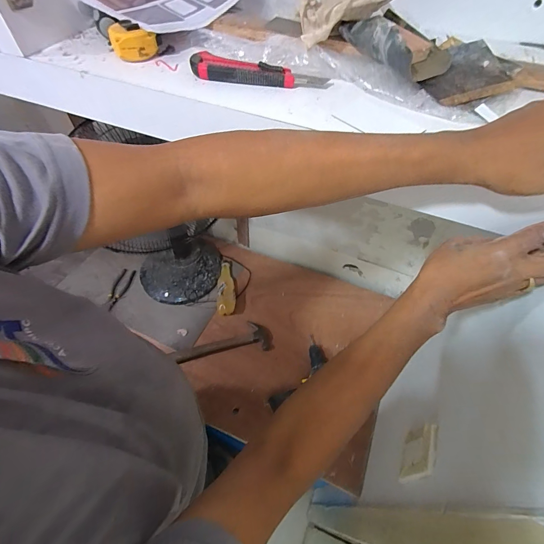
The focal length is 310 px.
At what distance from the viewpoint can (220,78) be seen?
1.325ft

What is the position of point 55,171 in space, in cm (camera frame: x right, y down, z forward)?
(-15.2, -7.1, 22.0)

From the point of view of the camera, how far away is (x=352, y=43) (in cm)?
41.5

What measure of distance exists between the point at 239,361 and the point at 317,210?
1.716 feet

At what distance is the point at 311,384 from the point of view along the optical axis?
0.362 meters

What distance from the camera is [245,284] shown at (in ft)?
3.703

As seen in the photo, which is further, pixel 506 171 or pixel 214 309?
pixel 214 309

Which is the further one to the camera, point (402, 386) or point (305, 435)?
point (402, 386)

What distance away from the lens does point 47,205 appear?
21.5 centimetres

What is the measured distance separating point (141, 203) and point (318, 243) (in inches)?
33.99

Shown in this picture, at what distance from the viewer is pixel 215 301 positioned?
1092 millimetres

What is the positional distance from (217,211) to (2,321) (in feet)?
0.607

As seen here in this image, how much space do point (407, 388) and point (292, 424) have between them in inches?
17.83

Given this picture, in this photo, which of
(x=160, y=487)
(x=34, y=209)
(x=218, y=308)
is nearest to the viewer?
(x=34, y=209)

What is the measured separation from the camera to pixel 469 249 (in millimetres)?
328

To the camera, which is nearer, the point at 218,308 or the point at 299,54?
the point at 299,54

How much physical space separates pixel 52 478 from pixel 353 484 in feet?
2.598

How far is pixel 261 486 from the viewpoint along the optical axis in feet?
0.982

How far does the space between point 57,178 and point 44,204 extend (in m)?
0.020

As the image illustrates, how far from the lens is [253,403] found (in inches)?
35.61

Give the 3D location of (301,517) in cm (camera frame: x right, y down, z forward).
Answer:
(13.4, 110.4, 140.9)

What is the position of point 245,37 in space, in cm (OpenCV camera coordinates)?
(-4.0, -34.7, 46.3)

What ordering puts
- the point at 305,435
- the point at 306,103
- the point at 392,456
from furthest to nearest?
1. the point at 392,456
2. the point at 306,103
3. the point at 305,435
